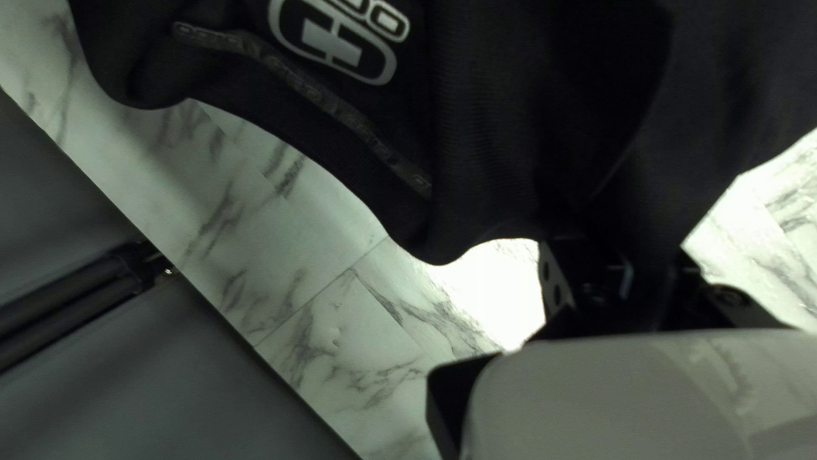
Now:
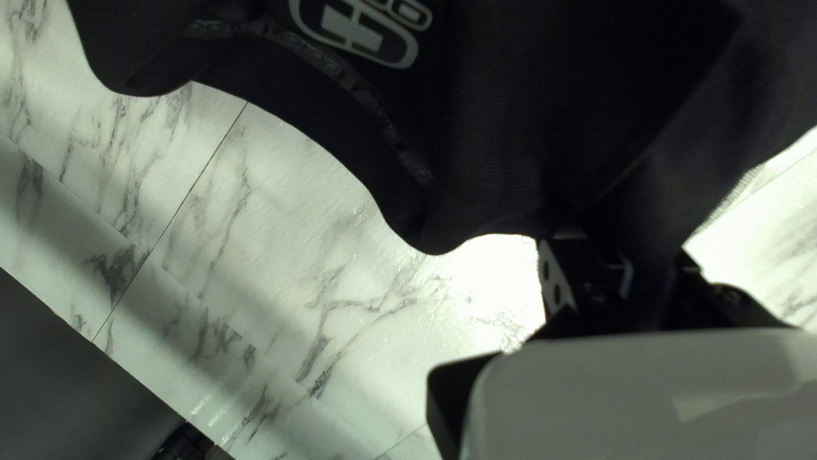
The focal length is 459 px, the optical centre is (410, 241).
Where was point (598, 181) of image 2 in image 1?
moved
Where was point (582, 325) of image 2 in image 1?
on the gripper
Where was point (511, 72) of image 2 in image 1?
moved
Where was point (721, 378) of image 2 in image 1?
on the gripper
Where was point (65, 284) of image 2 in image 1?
[22, 53]
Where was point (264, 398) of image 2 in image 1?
[227, 198]
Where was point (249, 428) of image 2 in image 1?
[206, 239]
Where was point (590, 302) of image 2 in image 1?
on the gripper
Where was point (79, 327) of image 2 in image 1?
[32, 110]
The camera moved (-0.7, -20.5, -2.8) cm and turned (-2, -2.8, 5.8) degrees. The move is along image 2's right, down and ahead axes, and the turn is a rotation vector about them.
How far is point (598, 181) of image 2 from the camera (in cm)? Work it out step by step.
Same point in image 1: it moved, so can't triangulate
Estimated depth ≈ 13.4 cm
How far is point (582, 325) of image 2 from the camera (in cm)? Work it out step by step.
Same point in image 1: it moves with the camera, so can't triangulate
Estimated depth ≈ 10.1 cm
